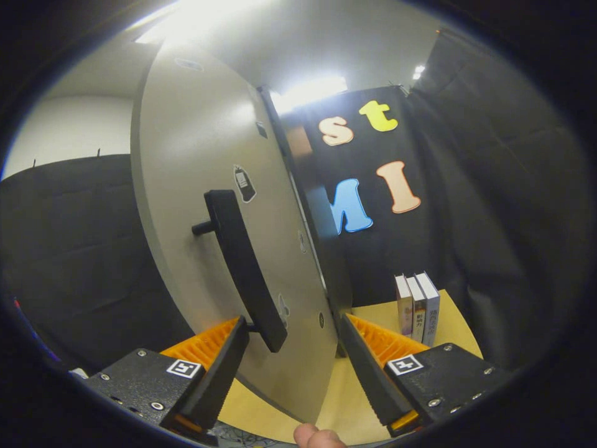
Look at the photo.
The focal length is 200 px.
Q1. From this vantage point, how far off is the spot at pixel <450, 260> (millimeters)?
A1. 757 millimeters

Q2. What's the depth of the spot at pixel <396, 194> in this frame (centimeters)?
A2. 84.8 centimeters

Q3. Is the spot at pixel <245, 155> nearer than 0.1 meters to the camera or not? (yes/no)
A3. no

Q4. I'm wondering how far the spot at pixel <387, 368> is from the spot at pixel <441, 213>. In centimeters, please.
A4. 96.8 centimeters

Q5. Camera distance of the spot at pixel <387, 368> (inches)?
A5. 2.5 inches

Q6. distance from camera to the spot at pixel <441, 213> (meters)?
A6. 0.786 meters

